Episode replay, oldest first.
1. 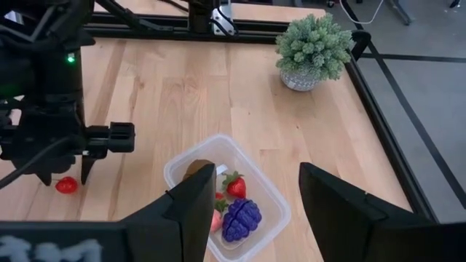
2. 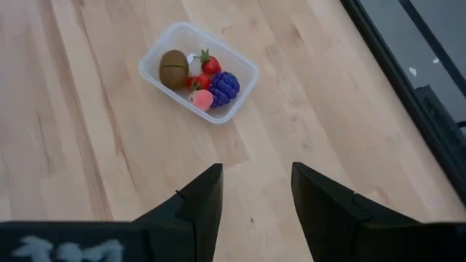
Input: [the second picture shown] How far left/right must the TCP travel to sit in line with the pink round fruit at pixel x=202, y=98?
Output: Left by 60 millimeters
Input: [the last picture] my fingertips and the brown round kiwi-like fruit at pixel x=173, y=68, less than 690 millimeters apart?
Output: Yes
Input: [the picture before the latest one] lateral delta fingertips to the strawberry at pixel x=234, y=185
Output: Left by 10 millimeters
